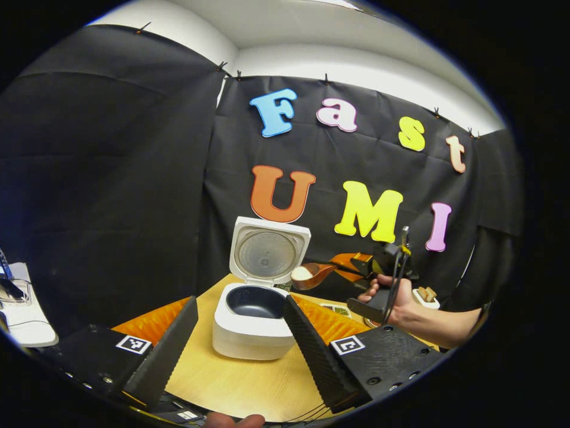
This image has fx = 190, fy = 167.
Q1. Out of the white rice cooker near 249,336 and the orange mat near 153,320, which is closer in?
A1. The orange mat

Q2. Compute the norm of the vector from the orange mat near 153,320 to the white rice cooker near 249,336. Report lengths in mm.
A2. Around 262 mm

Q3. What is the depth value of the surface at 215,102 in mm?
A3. Around 838 mm

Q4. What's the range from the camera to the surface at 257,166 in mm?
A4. Around 902 mm

